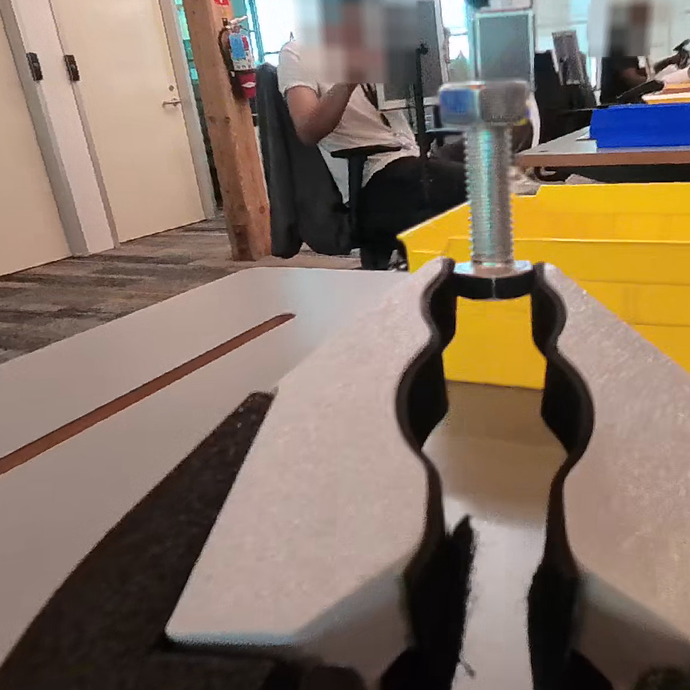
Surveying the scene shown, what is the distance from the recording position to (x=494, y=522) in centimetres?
28.9

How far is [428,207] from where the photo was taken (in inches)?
78.10

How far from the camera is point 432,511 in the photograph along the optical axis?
7.5cm

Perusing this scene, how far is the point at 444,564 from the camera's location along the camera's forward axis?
0.267 m

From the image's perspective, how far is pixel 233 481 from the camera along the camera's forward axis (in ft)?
0.277

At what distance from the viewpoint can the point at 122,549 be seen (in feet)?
0.259

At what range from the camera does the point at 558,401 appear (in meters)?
0.098

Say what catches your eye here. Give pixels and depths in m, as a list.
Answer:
- upright bolt (489, 184): 0.125 m
